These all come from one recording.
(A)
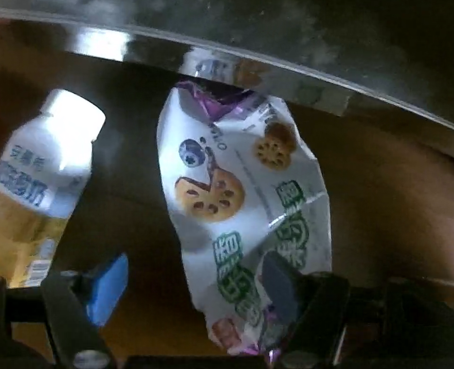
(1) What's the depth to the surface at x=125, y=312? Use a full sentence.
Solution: The surface at x=125, y=312 lies at roughly 20.5 centimeters from the camera.
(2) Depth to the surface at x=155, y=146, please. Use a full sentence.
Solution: The surface at x=155, y=146 is at a depth of 21.2 centimeters.
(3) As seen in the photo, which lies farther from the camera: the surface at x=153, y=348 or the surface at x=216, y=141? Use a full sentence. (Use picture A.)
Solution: Between the surface at x=216, y=141 and the surface at x=153, y=348, the one that lies farther from the camera is the surface at x=153, y=348.
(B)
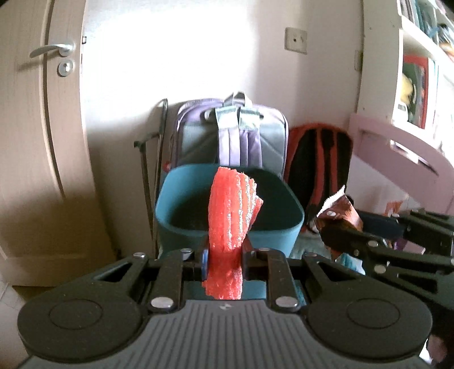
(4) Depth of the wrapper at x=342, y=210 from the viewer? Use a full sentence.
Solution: The distance between the camera and the wrapper at x=342, y=210 comes out to 15.5 centimeters.
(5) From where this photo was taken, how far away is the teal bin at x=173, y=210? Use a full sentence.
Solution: The teal bin at x=173, y=210 appears at a camera distance of 43.0 centimeters.
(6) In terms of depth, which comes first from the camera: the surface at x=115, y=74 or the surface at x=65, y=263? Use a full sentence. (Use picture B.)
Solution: For the surface at x=115, y=74 versus the surface at x=65, y=263, closer to the camera is the surface at x=115, y=74.
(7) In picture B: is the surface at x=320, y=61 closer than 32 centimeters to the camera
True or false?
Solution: False.
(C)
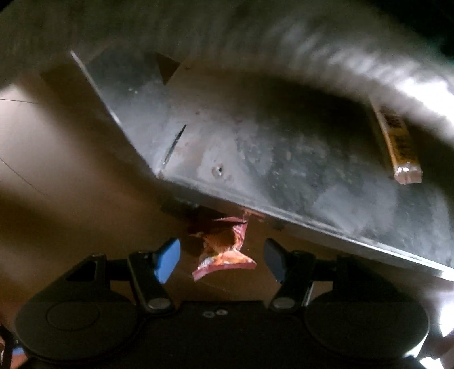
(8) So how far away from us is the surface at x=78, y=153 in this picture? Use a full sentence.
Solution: The surface at x=78, y=153 is at a depth of 23.6 centimeters.
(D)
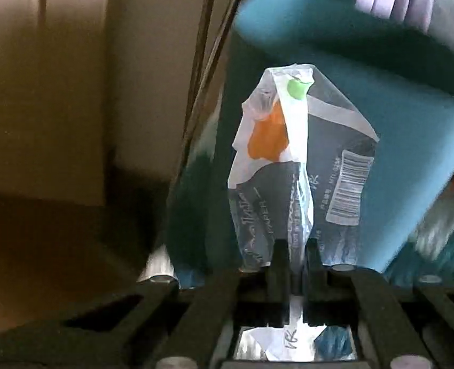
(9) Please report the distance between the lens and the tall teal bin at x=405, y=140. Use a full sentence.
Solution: From where the picture was taken, the tall teal bin at x=405, y=140 is about 26.2 centimeters away.
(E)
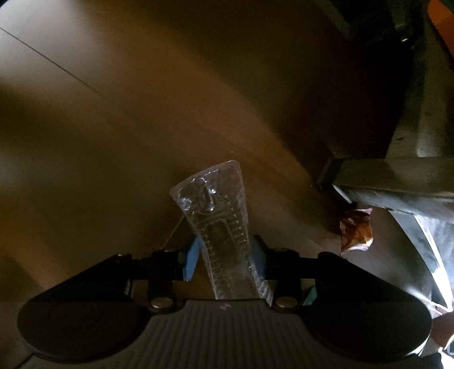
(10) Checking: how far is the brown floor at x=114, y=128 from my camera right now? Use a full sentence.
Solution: The brown floor at x=114, y=128 has a depth from the camera of 18.0 centimeters.
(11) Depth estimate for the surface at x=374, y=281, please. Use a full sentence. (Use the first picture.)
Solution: From where the picture was taken, the surface at x=374, y=281 is about 21.7 centimeters away.
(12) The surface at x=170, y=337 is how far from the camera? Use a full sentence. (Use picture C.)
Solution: The estimated depth of the surface at x=170, y=337 from the camera is 4.2 centimeters.
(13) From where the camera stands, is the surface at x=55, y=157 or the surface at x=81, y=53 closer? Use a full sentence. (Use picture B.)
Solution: Between the surface at x=55, y=157 and the surface at x=81, y=53, the one that comes first in depth is the surface at x=81, y=53.
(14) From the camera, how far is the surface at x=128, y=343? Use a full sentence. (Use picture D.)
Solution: Measured from the camera, the surface at x=128, y=343 is 7.1 centimeters away.
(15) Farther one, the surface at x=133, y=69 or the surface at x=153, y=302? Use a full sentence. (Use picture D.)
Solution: Seen from the camera, of the surface at x=133, y=69 and the surface at x=153, y=302 the further one is the surface at x=133, y=69.
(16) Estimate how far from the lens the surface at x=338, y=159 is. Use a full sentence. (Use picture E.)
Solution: From the lens, the surface at x=338, y=159 is about 19.7 centimeters away.
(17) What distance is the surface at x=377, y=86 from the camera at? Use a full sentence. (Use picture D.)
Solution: The range from the camera to the surface at x=377, y=86 is 24.1 centimeters.
